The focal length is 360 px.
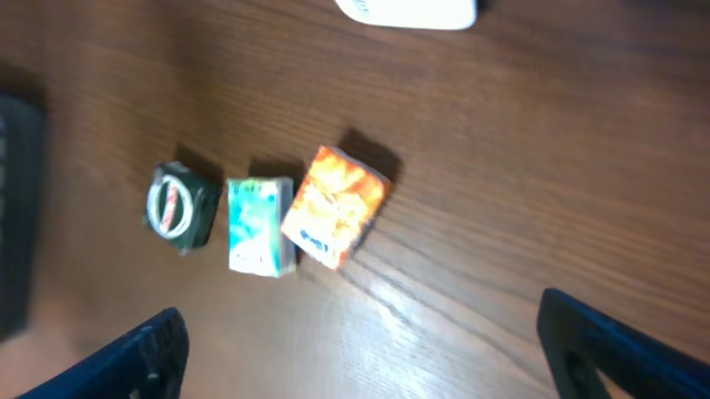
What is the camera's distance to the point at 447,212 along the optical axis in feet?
0.809

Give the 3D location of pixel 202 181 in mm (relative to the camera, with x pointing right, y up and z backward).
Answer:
(-133, 15, -321)

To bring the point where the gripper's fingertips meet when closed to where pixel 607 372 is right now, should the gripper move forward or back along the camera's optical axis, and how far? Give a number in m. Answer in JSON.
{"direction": "back", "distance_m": 0.024}

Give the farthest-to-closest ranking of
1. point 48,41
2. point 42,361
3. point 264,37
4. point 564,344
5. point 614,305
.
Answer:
point 42,361 → point 48,41 → point 264,37 → point 614,305 → point 564,344

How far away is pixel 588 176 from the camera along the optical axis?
211 millimetres

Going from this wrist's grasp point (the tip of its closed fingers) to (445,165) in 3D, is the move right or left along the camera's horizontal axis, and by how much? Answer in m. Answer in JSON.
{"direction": "right", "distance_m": 0.064}

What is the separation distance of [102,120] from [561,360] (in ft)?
1.505

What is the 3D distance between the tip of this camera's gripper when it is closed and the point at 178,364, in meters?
0.045

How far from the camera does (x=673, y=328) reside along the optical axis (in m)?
0.201

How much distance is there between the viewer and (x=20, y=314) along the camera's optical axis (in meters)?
0.476

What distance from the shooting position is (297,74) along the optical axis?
0.285m

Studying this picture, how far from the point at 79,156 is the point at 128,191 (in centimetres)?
9.1

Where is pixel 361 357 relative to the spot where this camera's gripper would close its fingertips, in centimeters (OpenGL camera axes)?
(0.8, -9.1, -18.8)

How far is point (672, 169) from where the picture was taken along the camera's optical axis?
0.640 feet

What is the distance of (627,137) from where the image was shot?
0.662 ft

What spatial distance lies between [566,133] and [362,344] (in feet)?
0.676

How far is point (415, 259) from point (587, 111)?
0.464ft

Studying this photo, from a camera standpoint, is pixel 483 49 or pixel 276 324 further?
pixel 276 324

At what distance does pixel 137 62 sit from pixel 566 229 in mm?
406

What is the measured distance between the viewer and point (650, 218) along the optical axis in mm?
201

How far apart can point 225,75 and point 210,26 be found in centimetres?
4.8

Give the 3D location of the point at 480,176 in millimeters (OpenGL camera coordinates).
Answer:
(85, 14, -236)

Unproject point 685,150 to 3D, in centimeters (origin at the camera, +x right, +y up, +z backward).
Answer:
(18.0, 2.6, -19.2)

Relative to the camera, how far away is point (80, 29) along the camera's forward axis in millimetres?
392

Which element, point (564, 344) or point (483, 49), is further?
point (483, 49)

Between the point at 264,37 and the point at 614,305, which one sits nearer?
the point at 614,305

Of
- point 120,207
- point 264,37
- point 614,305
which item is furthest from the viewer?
point 120,207
